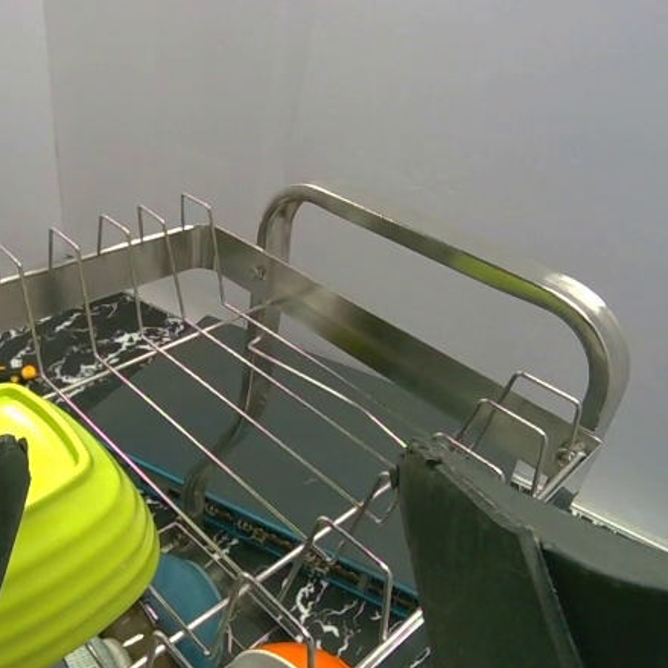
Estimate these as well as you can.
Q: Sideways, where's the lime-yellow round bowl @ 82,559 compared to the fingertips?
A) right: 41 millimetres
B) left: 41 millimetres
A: B) left: 41 millimetres
